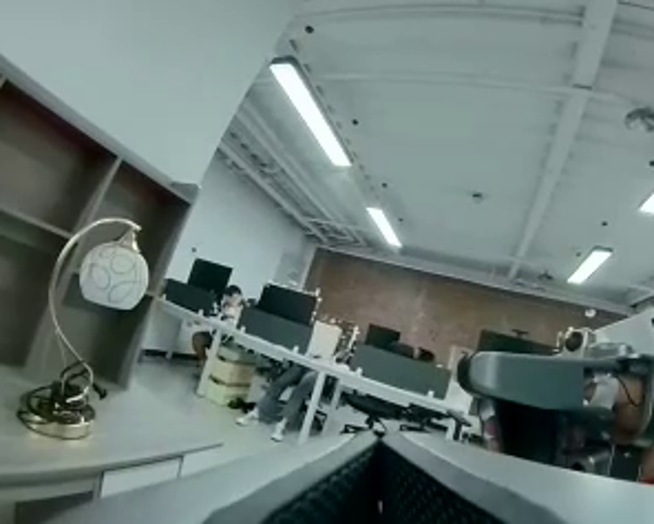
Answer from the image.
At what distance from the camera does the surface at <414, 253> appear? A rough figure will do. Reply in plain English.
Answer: I'd estimate 5.0m.
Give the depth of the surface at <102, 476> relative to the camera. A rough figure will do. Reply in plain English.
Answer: About 0.5m from the camera.
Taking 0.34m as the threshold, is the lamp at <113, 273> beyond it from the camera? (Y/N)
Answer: Y
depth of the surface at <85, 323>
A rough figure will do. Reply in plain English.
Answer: Depth: 0.8m.
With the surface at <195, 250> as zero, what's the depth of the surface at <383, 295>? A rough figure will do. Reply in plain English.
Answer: The gap is 1.0m.
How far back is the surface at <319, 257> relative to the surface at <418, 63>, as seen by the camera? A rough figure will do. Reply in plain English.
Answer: Just about 3.7m.
